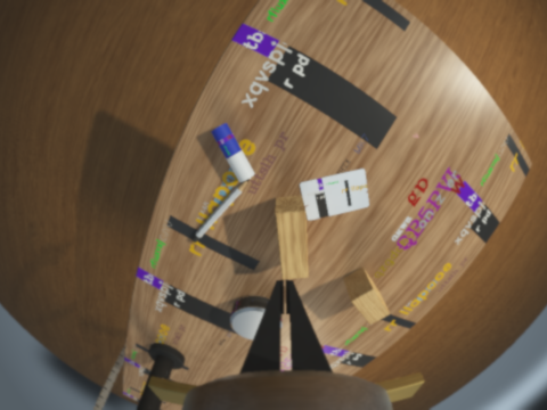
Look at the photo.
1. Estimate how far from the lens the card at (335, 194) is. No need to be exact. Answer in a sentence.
It's roughly 30 cm from the lens.
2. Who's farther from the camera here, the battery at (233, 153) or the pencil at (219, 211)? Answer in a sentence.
That's the pencil.
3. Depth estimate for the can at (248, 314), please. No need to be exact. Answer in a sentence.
Its depth is about 34 cm.
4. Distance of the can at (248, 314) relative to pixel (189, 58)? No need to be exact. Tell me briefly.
Straight line: 106 cm.
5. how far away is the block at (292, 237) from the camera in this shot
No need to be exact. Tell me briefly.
Around 27 cm.
